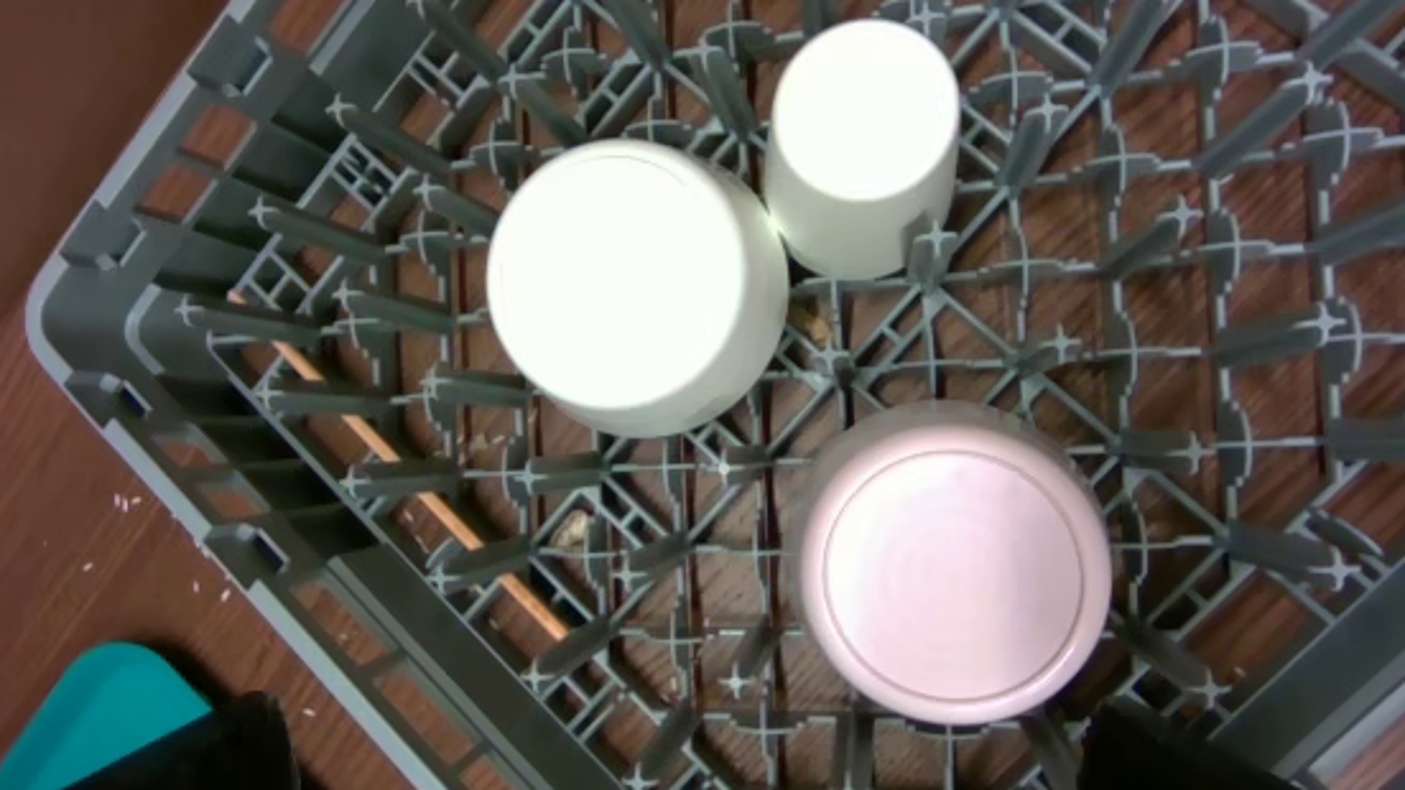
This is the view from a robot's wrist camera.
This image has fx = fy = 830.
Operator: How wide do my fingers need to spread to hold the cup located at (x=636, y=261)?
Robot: roughly 113 millimetres
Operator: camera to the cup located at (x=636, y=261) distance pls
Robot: roughly 295 millimetres
